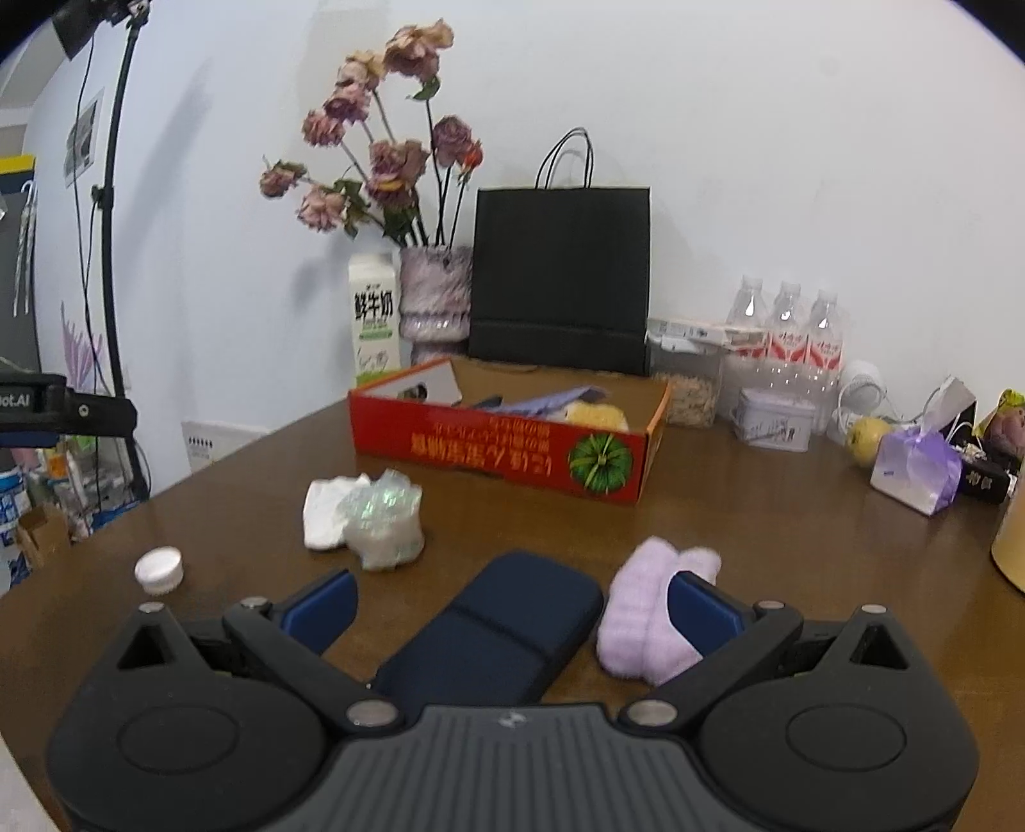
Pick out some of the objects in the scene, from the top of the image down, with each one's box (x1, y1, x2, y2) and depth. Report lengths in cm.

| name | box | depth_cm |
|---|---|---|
| black paper bag | [469, 187, 650, 374] | 61.3 |
| marbled flower vase | [399, 246, 472, 363] | 65.9 |
| white milk carton | [348, 254, 401, 385] | 65.4 |
| clear plastic bottle | [717, 276, 769, 419] | 62.0 |
| clear plastic bottle | [768, 282, 808, 364] | 59.6 |
| clear plastic bottle | [806, 290, 843, 371] | 58.0 |
| red cardboard box | [349, 357, 668, 504] | 47.3 |
| yellow round fruit | [846, 417, 892, 468] | 49.1 |
| clear plastic wrapped item | [338, 469, 424, 571] | 30.8 |
| white tissue | [303, 474, 371, 551] | 35.9 |
| light purple plush cloth | [597, 537, 721, 685] | 22.4 |
| white round cap | [135, 547, 183, 595] | 27.3 |
| dark blue case | [371, 551, 604, 719] | 22.6 |

